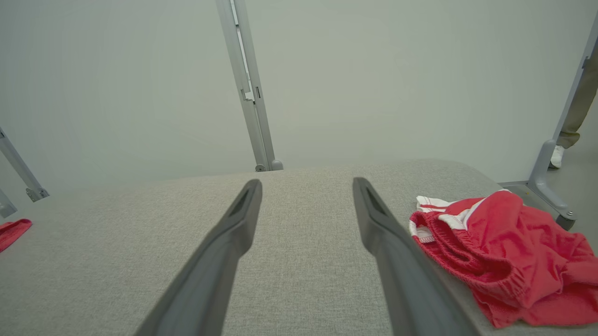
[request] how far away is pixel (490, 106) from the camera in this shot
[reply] 0.694 meters.
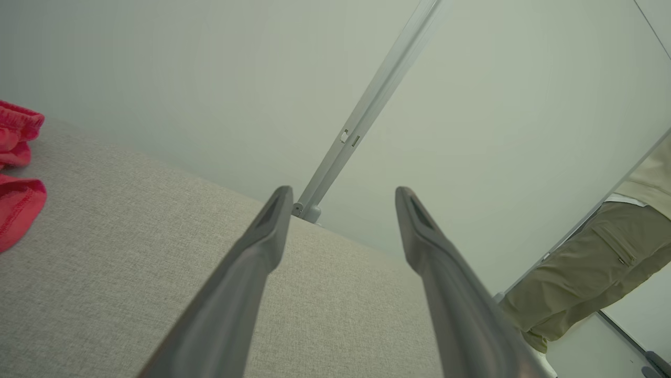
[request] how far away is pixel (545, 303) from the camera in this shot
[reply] 1.030 meters.
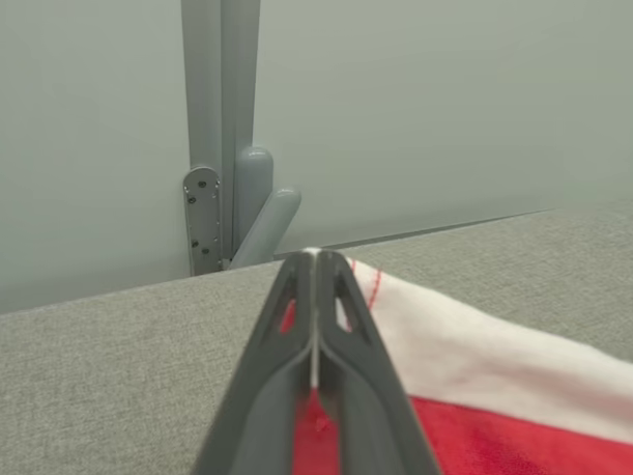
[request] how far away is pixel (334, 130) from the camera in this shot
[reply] 0.532 meters.
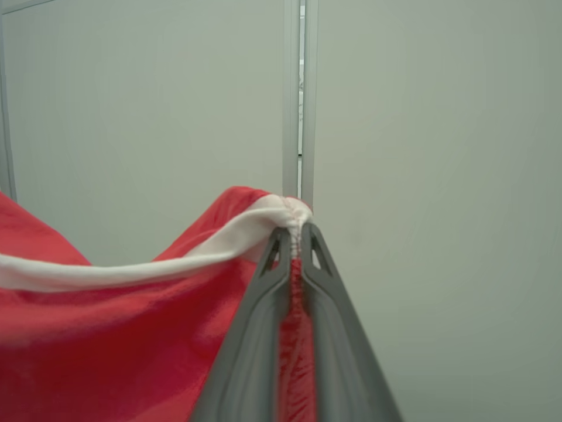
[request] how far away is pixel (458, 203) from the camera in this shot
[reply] 0.610 meters.
